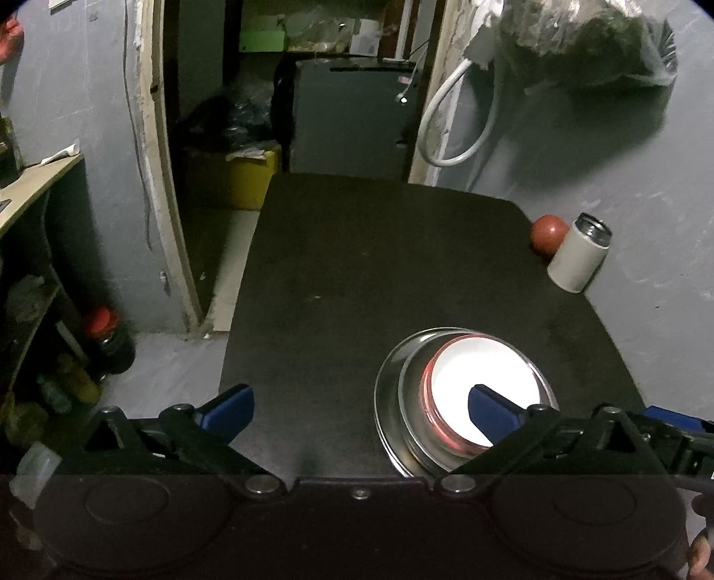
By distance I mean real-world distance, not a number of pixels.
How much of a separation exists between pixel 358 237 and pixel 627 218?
1.270 ft

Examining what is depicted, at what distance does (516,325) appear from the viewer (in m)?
0.368

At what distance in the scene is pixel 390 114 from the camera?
1.012 meters

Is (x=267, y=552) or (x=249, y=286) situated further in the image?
(x=249, y=286)

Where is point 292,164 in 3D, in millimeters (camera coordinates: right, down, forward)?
(-259, -518, 1159)

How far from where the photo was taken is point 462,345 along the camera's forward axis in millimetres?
232

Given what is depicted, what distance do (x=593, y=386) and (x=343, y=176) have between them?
515mm

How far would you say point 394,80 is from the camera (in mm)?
916

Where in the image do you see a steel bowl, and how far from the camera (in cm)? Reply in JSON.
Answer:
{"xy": [408, 402], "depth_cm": 21.6}

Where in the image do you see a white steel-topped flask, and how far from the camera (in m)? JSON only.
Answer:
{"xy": [578, 254], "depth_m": 0.397}

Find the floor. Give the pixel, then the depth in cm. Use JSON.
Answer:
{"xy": [160, 372], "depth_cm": 103.5}

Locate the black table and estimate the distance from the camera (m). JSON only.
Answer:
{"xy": [357, 268], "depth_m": 0.397}

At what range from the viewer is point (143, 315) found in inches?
42.27

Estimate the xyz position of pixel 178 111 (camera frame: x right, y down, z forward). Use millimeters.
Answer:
(-517, -543, 727)

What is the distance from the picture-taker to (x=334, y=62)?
1033mm

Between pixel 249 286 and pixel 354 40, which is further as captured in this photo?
pixel 354 40

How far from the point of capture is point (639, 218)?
32.5 centimetres

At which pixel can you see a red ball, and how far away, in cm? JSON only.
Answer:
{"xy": [547, 234], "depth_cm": 45.6}

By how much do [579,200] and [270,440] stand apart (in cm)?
54.6

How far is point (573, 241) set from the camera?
0.398m

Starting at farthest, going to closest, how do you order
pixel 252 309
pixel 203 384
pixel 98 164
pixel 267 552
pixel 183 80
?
pixel 183 80 > pixel 203 384 > pixel 98 164 > pixel 252 309 > pixel 267 552

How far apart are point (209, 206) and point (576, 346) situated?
1843mm
